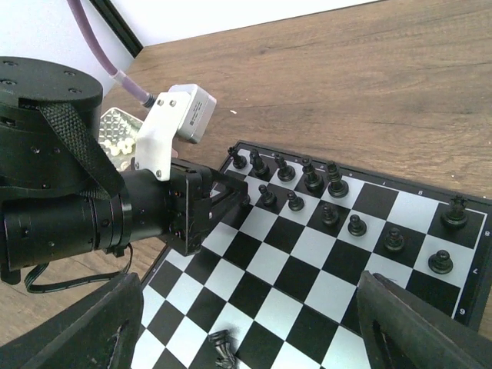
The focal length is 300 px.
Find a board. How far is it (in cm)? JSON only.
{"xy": [272, 278], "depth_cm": 27.1}
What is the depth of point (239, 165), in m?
0.360
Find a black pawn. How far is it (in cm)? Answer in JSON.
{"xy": [440, 261], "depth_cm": 21.3}
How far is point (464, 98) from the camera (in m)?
0.315
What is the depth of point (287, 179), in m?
0.322
